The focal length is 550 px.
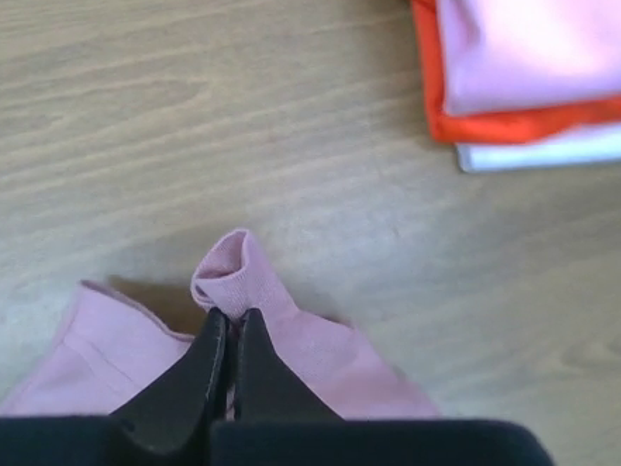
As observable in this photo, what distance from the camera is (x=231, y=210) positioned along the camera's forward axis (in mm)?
247

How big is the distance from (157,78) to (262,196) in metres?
0.07

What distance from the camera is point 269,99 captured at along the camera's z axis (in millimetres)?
252

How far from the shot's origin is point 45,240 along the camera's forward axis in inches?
9.30

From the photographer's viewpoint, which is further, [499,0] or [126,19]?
[126,19]

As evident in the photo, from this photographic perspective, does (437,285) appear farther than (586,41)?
Yes

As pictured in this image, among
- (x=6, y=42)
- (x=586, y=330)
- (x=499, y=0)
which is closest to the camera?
(x=499, y=0)

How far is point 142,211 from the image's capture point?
0.24 metres

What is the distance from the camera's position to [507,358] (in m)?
0.26

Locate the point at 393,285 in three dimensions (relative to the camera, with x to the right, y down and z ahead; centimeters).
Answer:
(3.7, 2.4, 25.5)

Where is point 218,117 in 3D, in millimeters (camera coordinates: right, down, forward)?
(-42, -52, 249)

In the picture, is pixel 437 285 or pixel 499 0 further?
pixel 437 285

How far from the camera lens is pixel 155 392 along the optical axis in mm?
88

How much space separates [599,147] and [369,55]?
10.8cm

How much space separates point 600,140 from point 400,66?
92 millimetres

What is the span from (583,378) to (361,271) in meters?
0.12

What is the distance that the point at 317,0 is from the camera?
0.842 ft

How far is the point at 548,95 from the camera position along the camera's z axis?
211 mm

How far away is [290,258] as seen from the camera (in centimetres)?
24.9

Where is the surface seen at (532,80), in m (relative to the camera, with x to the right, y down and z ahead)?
(0.078, -0.054, 0.205)

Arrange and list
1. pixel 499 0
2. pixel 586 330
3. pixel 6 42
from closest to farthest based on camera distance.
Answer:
pixel 499 0 → pixel 6 42 → pixel 586 330
